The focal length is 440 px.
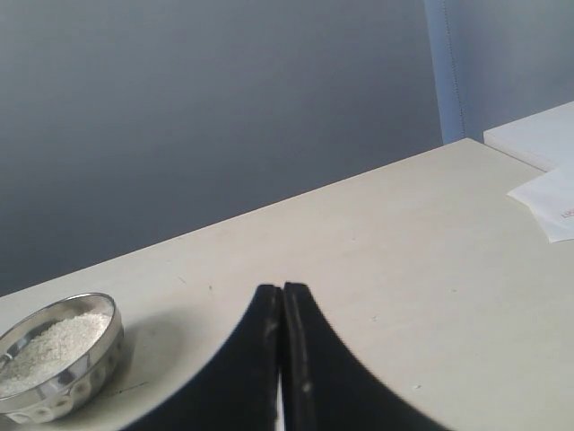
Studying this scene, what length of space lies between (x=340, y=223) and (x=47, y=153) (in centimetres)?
56.4

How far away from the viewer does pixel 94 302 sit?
0.48m

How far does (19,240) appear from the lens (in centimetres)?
86.1

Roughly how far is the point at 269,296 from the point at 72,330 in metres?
0.44

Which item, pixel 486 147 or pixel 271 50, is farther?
pixel 271 50

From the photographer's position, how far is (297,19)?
80.7 centimetres

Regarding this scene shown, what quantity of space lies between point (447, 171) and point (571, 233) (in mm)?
210

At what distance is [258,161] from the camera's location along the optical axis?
2.939ft

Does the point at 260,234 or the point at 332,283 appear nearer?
the point at 332,283

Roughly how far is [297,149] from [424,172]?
321 mm

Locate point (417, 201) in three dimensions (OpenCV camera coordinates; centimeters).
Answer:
(17.2, 0.7, 57.9)

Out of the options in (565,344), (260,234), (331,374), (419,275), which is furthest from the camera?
(260,234)

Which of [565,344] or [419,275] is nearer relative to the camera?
[565,344]

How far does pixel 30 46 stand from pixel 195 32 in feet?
0.88

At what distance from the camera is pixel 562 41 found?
0.79m

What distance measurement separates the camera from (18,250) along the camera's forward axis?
86.7 cm

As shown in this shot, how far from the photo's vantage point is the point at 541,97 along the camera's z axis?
850 millimetres

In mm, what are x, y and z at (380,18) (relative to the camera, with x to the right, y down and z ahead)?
(178, -334, 836)

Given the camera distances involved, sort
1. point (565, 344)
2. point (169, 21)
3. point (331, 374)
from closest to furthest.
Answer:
point (331, 374)
point (565, 344)
point (169, 21)

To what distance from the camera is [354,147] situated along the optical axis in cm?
93.0

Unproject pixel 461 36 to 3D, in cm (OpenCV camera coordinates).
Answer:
(34.0, -31.1, 86.5)

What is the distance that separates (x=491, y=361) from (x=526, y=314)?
59 mm

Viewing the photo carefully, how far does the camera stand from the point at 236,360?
3.10 inches
